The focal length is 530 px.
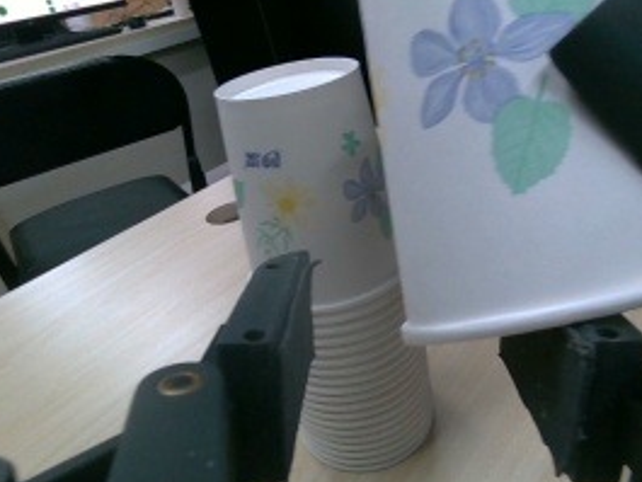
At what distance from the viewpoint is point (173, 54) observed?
5.645 ft

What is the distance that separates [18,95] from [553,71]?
0.982 meters

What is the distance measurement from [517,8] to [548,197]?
3.6cm

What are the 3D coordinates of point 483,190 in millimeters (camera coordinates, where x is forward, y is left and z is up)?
(100, -32, 10)

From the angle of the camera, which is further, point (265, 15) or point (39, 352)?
point (265, 15)

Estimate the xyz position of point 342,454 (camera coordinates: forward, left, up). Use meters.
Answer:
(0.244, -0.011, -0.101)

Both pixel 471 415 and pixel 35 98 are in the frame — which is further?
pixel 35 98

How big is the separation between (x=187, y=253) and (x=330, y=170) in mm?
328

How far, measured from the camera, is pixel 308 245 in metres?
0.190

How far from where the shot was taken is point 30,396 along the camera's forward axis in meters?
0.354

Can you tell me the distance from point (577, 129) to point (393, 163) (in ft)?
0.124

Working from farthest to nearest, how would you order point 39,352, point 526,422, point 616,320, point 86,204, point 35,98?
point 86,204, point 35,98, point 39,352, point 526,422, point 616,320

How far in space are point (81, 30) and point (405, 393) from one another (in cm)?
183.9

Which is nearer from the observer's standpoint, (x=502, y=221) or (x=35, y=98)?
(x=502, y=221)

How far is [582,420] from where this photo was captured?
0.074 m

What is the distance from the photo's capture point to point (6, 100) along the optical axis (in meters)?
0.886

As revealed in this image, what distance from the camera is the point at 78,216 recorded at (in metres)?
1.232

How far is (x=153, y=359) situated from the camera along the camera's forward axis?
1.177 feet

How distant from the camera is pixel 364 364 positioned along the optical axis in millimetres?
215

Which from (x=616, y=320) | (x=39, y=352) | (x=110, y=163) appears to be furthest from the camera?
(x=110, y=163)

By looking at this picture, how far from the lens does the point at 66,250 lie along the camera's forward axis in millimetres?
1086

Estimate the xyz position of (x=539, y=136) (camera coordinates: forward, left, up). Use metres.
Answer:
(0.095, -0.041, 0.019)
